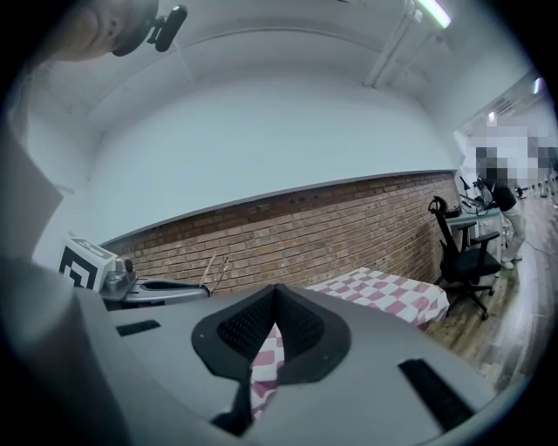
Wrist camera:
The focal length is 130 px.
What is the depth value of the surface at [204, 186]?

78.0 centimeters

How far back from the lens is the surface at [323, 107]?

93.7 centimeters

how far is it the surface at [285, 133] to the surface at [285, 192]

45.5 centimeters

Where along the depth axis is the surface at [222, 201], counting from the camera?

77.7 centimeters

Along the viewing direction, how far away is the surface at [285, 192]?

86.4 centimeters

